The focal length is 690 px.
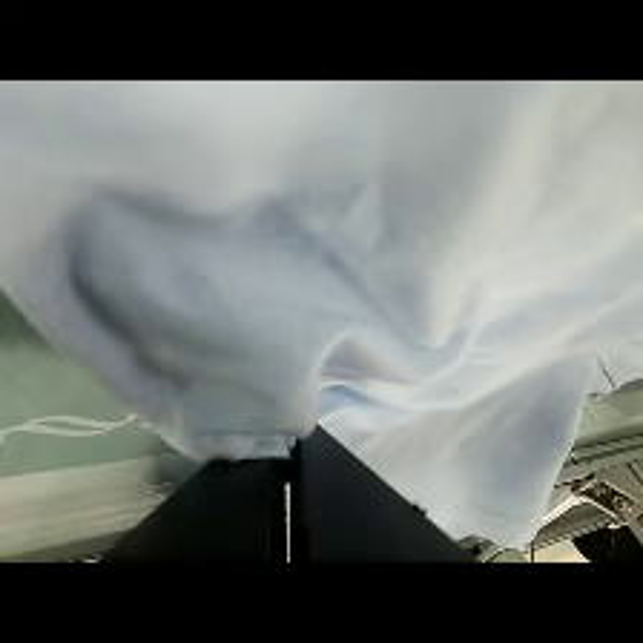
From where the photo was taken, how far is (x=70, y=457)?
0.173 m

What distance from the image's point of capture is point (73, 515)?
7.76 inches

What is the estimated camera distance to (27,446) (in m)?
0.162

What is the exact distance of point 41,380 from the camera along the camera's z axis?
14.5 cm

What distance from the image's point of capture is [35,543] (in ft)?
0.660

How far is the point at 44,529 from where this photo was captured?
0.197m

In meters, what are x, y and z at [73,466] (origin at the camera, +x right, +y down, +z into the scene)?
(-0.058, 0.034, 0.177)

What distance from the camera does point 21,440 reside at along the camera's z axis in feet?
0.523

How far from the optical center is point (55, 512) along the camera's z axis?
0.631ft

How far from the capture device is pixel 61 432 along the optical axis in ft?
0.535
